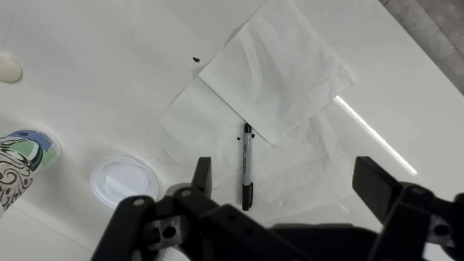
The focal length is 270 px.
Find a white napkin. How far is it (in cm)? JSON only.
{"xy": [276, 73], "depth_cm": 29.2}
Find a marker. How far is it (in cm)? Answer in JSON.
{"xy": [247, 185], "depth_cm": 36.4}
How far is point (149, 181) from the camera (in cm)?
38.2
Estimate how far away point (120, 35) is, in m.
0.296
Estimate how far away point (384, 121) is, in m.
0.303
